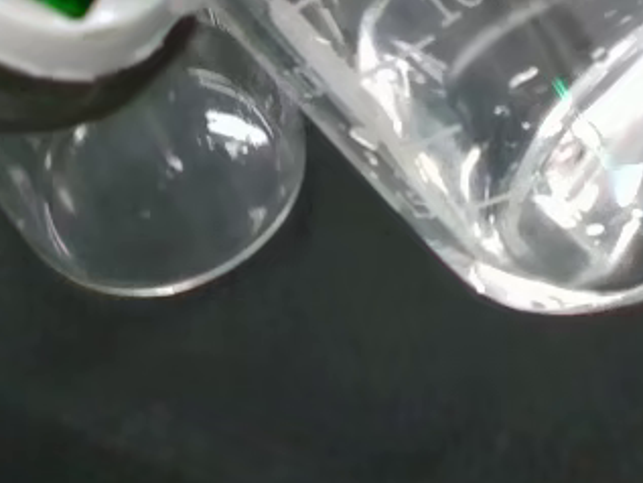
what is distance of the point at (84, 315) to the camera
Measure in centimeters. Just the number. 25.2
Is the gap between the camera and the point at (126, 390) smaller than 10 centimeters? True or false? false
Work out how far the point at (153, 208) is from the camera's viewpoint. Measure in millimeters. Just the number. 262
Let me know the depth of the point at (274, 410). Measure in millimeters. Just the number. 234
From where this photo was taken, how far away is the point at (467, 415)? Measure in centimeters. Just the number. 22.9
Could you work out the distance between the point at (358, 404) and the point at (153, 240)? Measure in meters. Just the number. 0.058
